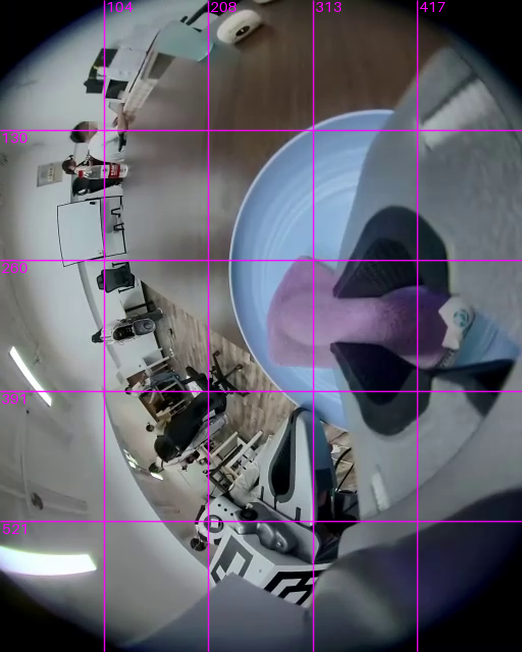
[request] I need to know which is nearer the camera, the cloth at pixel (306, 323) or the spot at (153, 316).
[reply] the cloth at pixel (306, 323)
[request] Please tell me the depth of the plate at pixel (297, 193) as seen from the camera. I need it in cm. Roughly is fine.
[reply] roughly 10 cm
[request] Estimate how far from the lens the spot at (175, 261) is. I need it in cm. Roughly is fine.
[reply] roughly 30 cm
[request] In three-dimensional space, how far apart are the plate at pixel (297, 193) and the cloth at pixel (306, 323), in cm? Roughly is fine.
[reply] roughly 11 cm
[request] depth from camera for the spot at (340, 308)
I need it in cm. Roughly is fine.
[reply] roughly 10 cm
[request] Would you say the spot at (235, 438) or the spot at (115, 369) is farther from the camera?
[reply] the spot at (115, 369)
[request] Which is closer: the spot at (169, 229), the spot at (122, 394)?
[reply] the spot at (169, 229)
